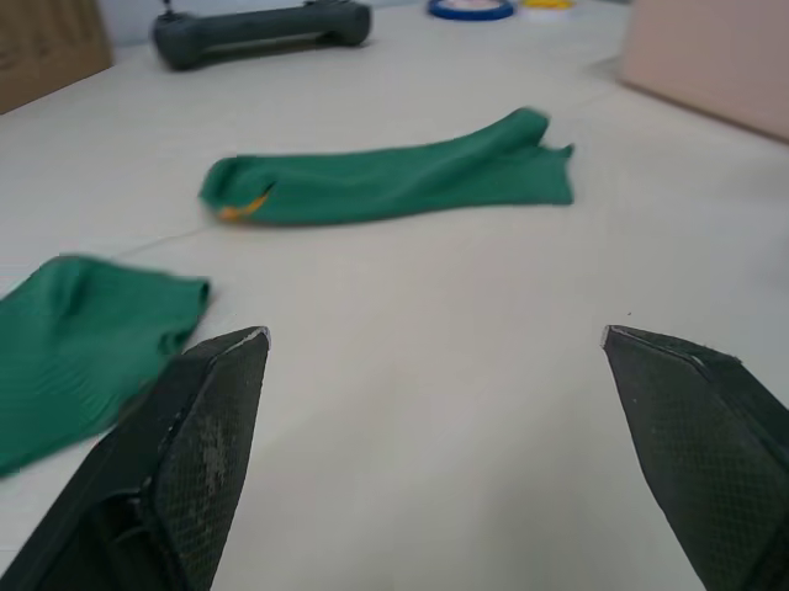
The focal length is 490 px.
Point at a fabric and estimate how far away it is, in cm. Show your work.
Position in the image: (497, 165)
Edges: (204, 185), (570, 154)
Size in pixels = √((570 - 204)² + (185 - 154)²) = 367 px
Actual size ≈ 21.5 cm
Depth = focal length × actual size / size in pixels = 490 × 21.5 / 367 = 28.7 cm
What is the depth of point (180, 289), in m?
0.214
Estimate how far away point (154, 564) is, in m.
0.058
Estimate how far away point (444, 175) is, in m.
0.272
